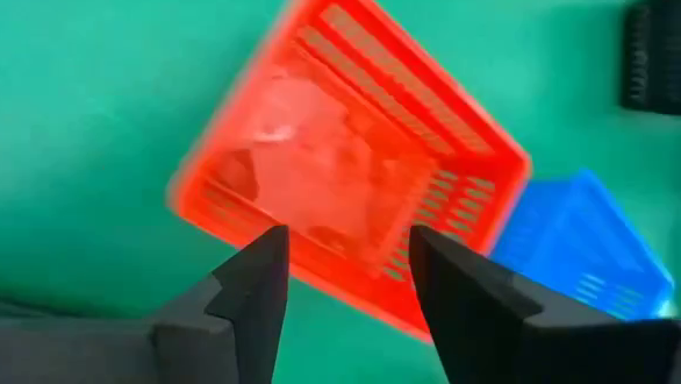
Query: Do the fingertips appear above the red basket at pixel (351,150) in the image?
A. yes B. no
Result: B
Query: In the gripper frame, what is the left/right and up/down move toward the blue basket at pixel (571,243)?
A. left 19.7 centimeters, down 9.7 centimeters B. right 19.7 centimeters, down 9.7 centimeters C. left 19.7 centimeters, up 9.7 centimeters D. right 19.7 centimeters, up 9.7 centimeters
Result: B
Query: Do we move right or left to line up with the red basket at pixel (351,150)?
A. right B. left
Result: A
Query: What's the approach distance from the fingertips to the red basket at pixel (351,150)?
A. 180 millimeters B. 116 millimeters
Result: B
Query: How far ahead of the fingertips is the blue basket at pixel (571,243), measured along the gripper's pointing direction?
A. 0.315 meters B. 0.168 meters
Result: B
